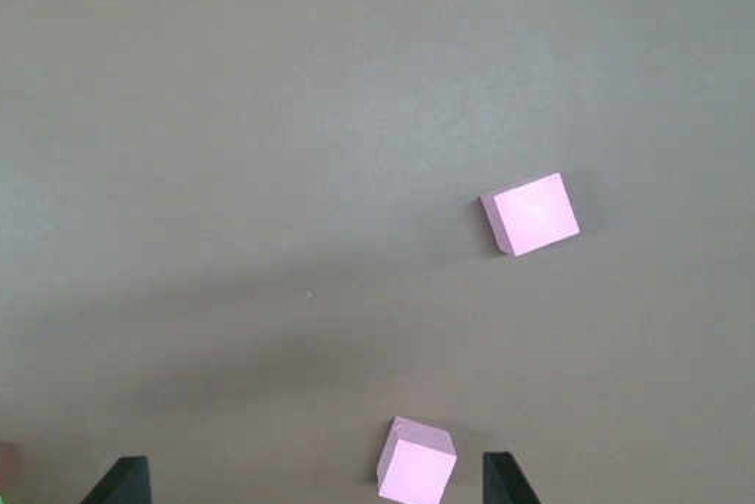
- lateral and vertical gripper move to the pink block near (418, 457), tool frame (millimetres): right: 75 / down: 177
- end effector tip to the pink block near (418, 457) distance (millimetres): 405
